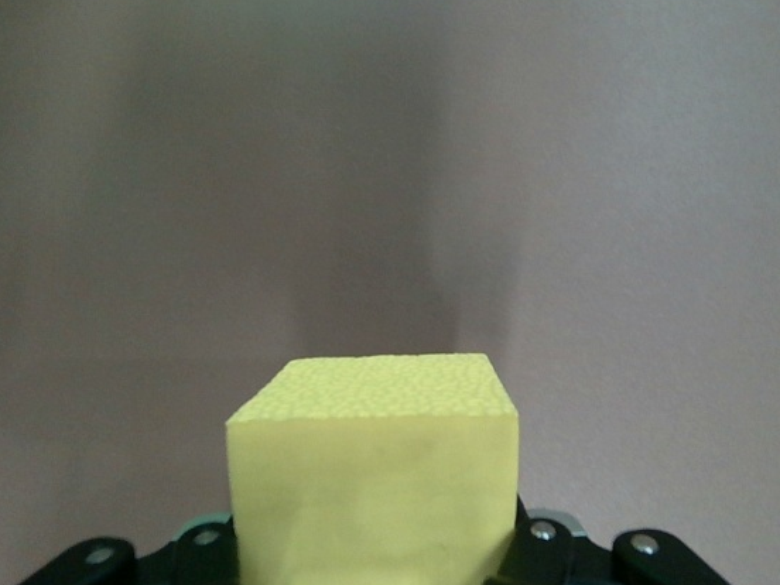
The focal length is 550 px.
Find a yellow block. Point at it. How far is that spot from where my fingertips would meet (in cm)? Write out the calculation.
Where the fingertips would meet: at (388, 477), depth ≈ 16.4 cm
Yellow block: at (375, 465), depth ≈ 10.7 cm
Ahead = object depth − fingertip depth = 10.7 − 16.4 = -5.7 cm
Right of the fingertips ≈ 0.1 cm
Down from the fingertips ≈ -2.3 cm
Straight-line distance = √(ahead² + right² + down²) = √((-5.7)² + 0.1² + (-2.3)²) = 6.1 cm
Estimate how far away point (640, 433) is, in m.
0.217
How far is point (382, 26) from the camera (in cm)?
24.2
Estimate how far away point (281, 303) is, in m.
0.229
